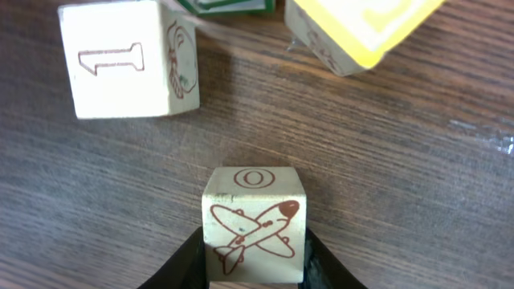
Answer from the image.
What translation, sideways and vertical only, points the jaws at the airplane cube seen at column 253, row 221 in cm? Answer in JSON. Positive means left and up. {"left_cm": 0.0, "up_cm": 1.8}
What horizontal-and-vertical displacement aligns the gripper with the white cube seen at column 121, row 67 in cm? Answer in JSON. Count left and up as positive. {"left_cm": 3.6, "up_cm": 6.1}
